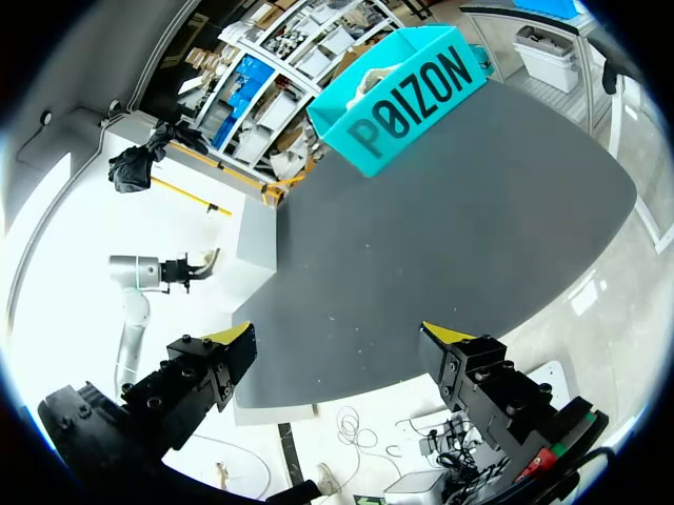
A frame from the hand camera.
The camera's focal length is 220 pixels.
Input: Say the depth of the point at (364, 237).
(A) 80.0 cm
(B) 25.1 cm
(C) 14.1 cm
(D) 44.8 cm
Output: (D) 44.8 cm
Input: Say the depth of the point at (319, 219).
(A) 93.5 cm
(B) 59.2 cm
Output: (B) 59.2 cm
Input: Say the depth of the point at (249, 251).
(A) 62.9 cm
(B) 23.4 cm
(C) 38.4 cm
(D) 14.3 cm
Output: (A) 62.9 cm
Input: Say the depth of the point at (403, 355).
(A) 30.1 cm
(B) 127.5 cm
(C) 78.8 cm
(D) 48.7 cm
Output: (A) 30.1 cm
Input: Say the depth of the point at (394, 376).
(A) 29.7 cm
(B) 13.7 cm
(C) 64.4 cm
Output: (A) 29.7 cm
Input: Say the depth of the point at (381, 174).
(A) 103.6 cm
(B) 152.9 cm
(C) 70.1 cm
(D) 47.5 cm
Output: (D) 47.5 cm
